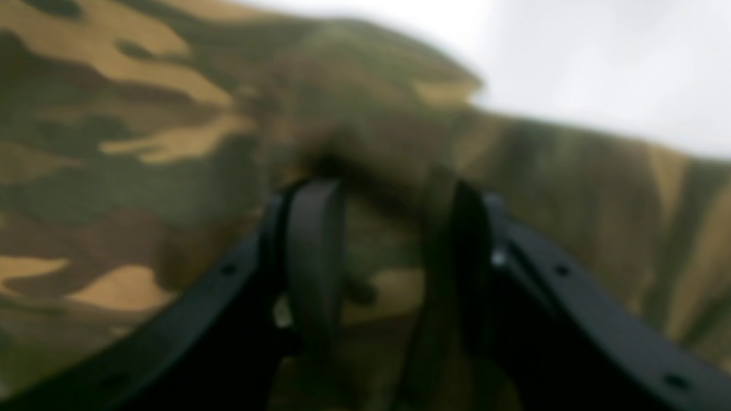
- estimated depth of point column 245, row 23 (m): 0.13
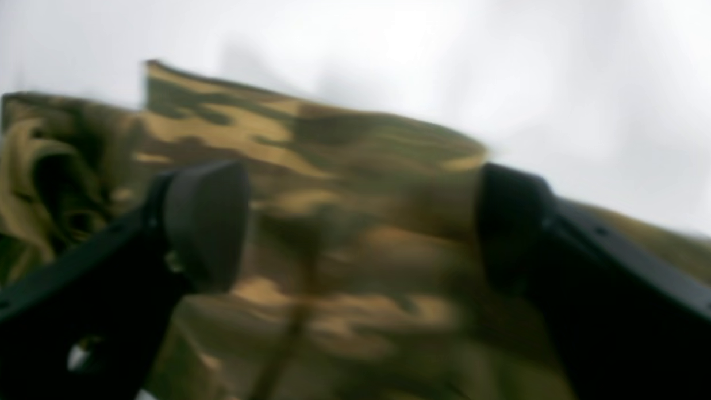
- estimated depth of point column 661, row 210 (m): 0.10
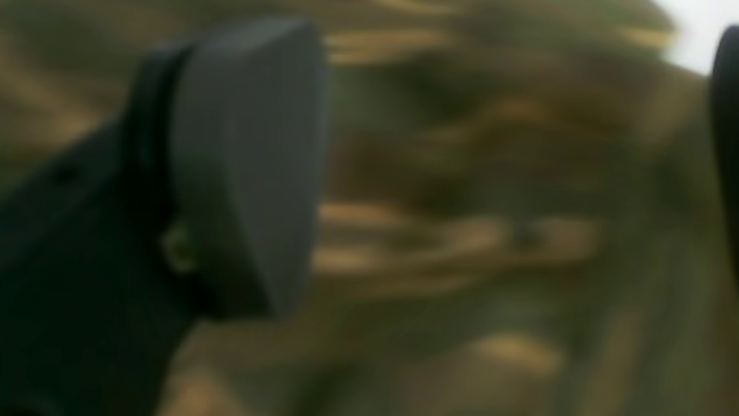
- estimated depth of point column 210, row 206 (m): 0.08
